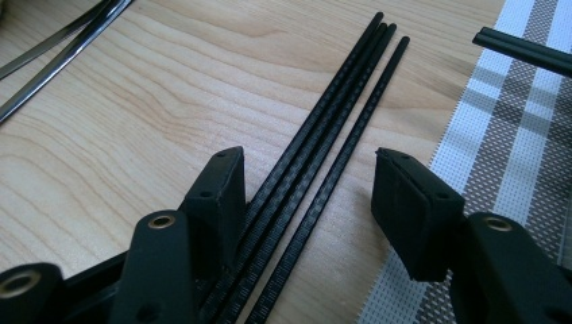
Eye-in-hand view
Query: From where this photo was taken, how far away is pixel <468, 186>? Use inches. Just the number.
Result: 4.4
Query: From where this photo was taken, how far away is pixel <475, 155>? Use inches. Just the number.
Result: 4.7
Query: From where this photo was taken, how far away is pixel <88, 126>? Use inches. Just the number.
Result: 5.0
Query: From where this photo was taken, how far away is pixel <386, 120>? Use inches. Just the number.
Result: 5.0
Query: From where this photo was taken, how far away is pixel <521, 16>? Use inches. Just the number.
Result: 6.4
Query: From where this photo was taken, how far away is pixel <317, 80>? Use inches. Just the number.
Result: 5.5
